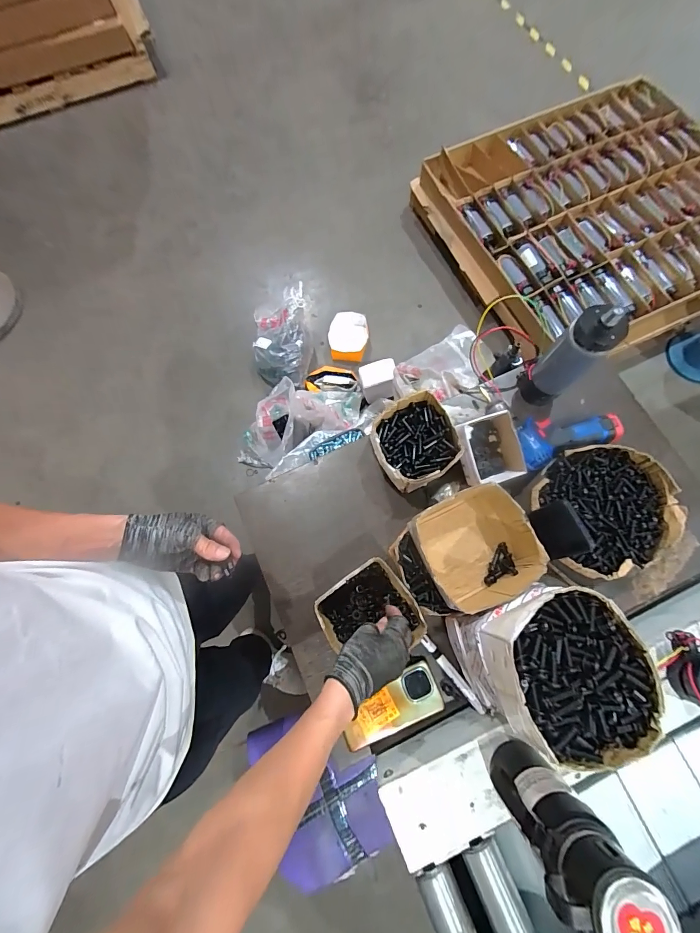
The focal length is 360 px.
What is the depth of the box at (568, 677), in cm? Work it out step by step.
Edge pixels: (533, 585), (616, 769)
True span parallel to the image plane ~ 25.4 cm
Apparent span = sqrt((616 - 533)**2 + (769 - 585)**2) = 202 px
Depth = focal length * true span / apparent span = 360 * 25.4 / 202 = 45.3 cm
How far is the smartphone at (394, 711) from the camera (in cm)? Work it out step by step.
Edge pixels: (344, 736), (440, 689)
True span parallel to the image plane ~ 17.0 cm
Apparent span = sqrt((440 - 344)**2 + (736 - 689)**2) = 107 px
Depth = focal length * true span / apparent span = 360 * 17.0 / 107 = 57.2 cm
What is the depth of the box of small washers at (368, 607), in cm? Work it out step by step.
Edge pixels: (363, 564), (418, 643)
True span parallel to the image plane ~ 15.5 cm
Apparent span = sqrt((418 - 363)**2 + (643 - 564)**2) = 96 px
Depth = focal length * true span / apparent span = 360 * 15.5 / 96 = 58.1 cm
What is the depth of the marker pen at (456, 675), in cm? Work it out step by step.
Edge pixels: (421, 637), (485, 713)
True span parallel to the image plane ~ 16.2 cm
Apparent span = sqrt((485 - 421)**2 + (713 - 637)**2) = 99 px
Depth = focal length * true span / apparent span = 360 * 16.2 / 99 = 58.9 cm
